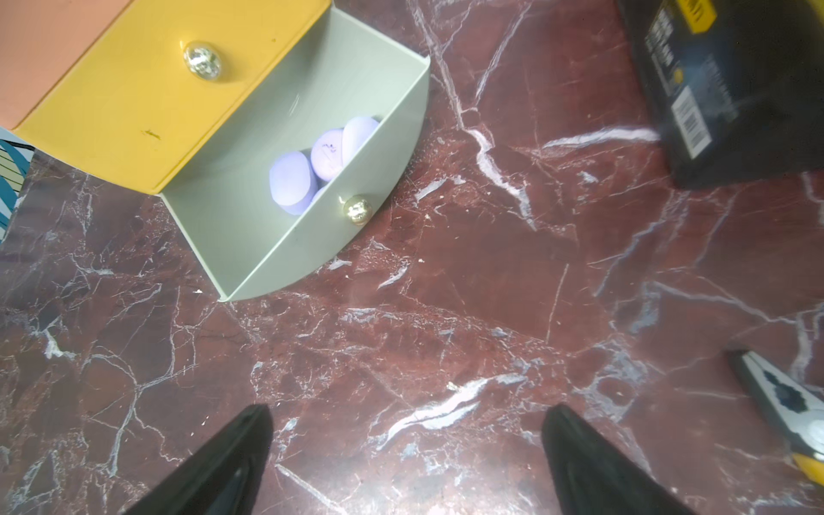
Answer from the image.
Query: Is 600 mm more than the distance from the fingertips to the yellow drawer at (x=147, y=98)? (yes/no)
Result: yes
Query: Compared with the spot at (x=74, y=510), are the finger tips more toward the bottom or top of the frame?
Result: top
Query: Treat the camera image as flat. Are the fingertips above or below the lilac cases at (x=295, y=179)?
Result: below
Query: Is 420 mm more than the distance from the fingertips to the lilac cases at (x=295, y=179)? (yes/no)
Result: yes
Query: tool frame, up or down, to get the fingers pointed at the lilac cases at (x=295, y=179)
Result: up
